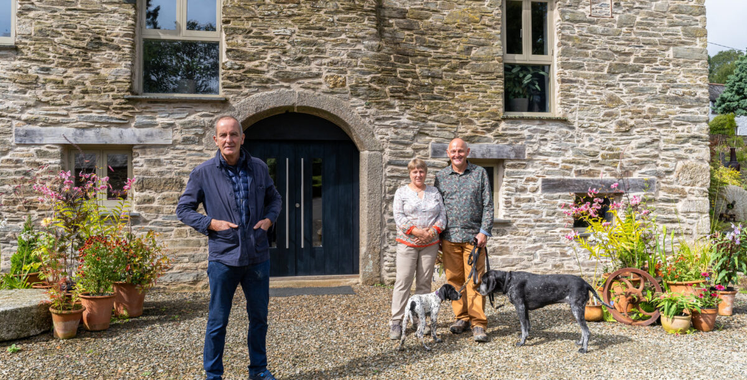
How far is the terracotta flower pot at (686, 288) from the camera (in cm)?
471.5
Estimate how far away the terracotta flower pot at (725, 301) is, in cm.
517.6
